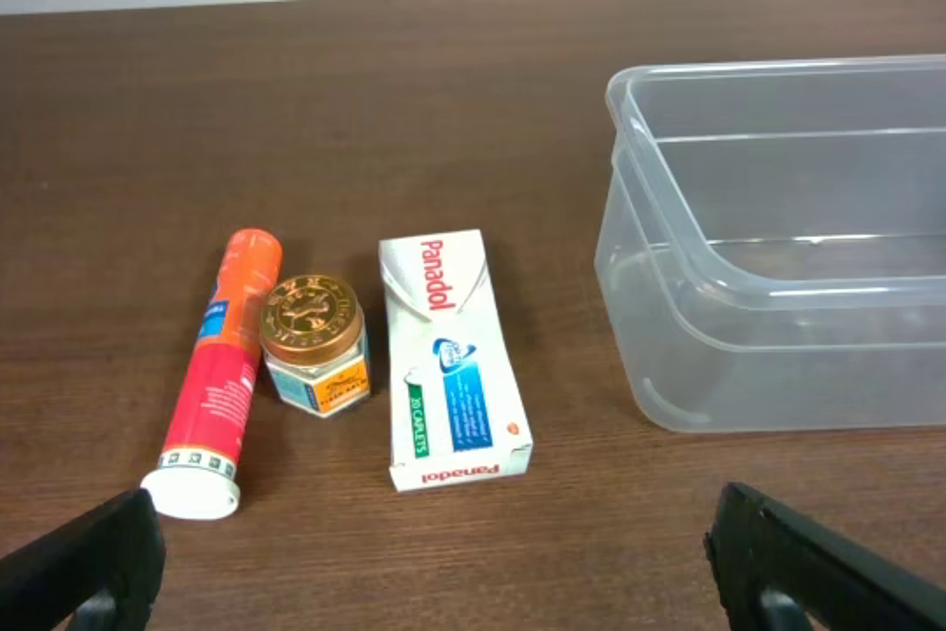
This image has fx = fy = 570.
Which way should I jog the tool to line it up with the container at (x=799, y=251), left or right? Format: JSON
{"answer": "right"}
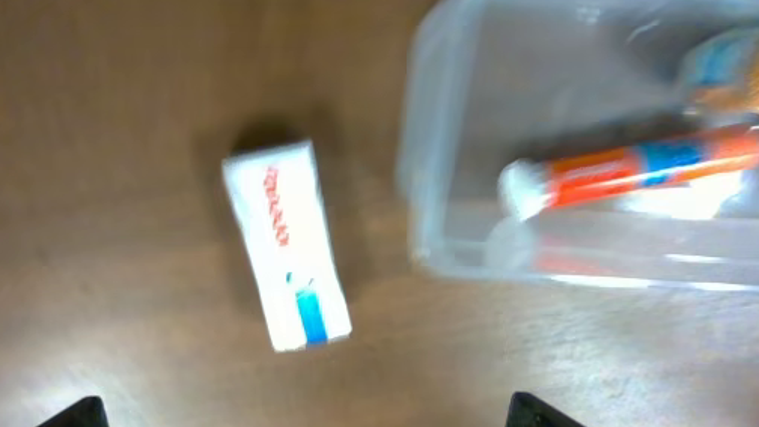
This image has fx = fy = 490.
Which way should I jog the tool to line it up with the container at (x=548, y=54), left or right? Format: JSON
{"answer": "right"}
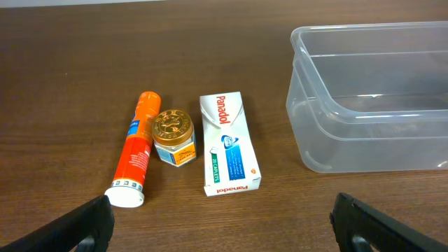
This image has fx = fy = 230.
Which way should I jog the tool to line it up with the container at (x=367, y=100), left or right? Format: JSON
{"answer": "right"}
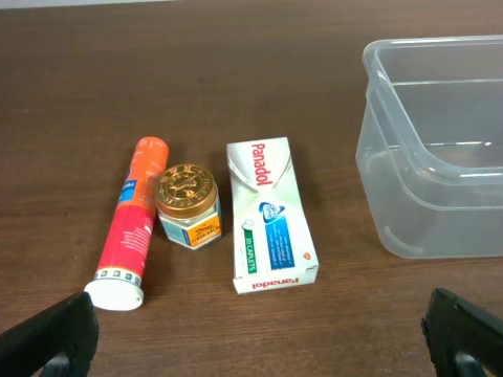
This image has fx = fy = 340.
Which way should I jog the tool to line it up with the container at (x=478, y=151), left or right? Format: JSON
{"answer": "right"}
